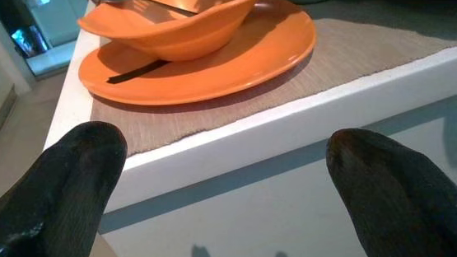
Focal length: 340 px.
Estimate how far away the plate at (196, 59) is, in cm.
30.0
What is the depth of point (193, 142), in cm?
23.1
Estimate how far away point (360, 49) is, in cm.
27.2
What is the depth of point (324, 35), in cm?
30.5
